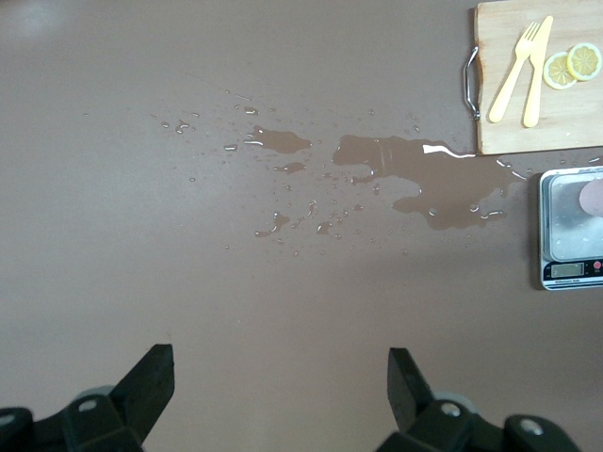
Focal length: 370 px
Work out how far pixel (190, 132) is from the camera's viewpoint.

~60.9 centimeters

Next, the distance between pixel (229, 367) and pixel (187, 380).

~8.0 centimeters

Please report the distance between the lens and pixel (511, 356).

~65.1 centimeters

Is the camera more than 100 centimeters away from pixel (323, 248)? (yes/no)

no

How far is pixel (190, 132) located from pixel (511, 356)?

~68.5 centimeters

